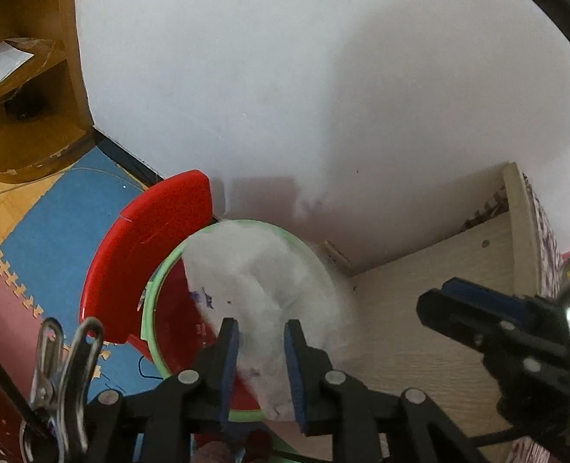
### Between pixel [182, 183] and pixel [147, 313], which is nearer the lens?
Pixel [147, 313]

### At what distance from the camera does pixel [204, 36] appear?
30.2 centimeters

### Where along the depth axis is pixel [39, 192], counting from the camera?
61.8 centimeters

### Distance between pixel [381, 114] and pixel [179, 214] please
31.3 centimeters

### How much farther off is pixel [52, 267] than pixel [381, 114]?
28.4 centimeters

